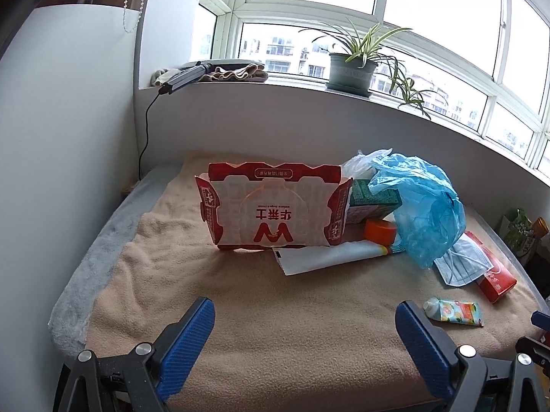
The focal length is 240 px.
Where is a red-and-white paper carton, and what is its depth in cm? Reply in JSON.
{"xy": [274, 207], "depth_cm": 23.6}
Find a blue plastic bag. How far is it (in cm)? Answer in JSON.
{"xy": [424, 209], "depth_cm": 29.5}
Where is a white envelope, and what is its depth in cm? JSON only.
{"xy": [329, 256], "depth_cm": 25.4}
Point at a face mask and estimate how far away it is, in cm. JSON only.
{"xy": [462, 266], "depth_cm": 28.9}
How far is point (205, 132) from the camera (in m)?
0.436
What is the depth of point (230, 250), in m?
0.274
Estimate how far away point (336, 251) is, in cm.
26.3
